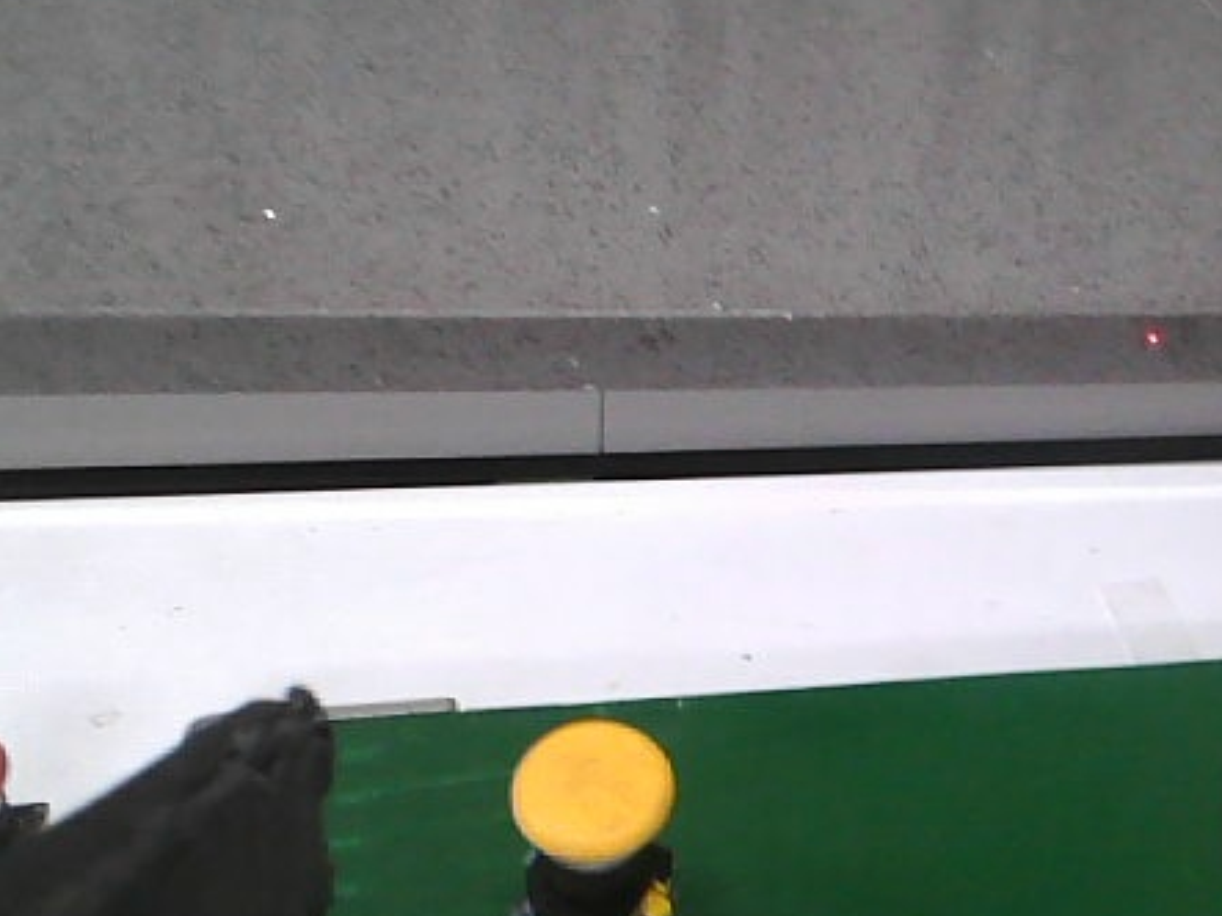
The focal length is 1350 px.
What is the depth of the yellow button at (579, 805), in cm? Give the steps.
Physical size ≈ 3.5 cm
Opposite edges: (539, 847), (648, 737)
Apparent size = √((648 - 539)² + (847 - 737)²) = 155 px
Distance = focal length × physical size / apparent size = 1350 × 3.5 / 155 = 30.5 cm
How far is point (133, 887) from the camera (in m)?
0.075
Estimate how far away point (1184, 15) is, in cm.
81.7
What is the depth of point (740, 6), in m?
0.763
